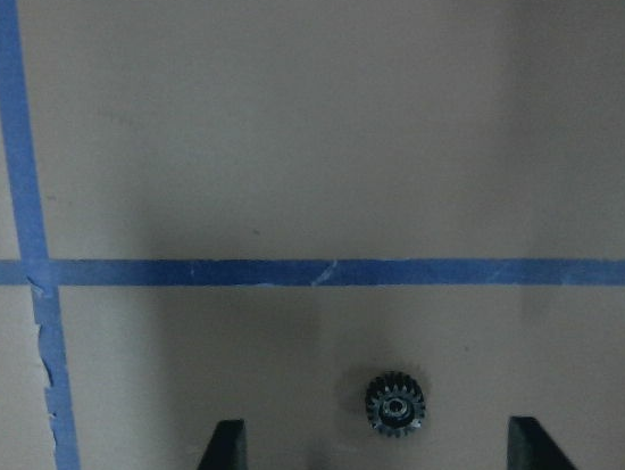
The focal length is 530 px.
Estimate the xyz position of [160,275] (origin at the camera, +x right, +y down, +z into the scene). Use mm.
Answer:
(-55, 15, 192)

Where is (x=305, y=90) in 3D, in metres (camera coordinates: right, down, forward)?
(-0.002, -0.048, 0.175)

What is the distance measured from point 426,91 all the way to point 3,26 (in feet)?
0.46

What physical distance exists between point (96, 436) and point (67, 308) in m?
0.05

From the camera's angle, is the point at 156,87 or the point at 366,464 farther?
the point at 366,464

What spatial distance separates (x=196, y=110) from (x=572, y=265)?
5.57 inches

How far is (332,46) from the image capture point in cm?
17.2

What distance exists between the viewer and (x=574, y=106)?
0.17 meters

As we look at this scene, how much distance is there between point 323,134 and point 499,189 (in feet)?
0.21

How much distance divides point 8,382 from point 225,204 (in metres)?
0.11

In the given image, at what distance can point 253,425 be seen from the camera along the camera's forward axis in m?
0.20

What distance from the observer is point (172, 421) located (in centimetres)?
20.6

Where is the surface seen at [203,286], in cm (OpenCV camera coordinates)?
(-3.9, 1.9, 19.2)

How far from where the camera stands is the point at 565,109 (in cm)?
17.3

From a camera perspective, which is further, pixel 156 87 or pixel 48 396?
pixel 48 396

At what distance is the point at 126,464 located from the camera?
0.21m

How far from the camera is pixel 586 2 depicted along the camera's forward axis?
0.17 m

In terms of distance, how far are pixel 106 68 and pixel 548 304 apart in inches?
6.81

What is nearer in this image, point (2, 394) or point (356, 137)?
point (356, 137)

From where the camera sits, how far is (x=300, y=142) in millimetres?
179

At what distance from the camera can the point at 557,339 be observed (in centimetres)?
19.1
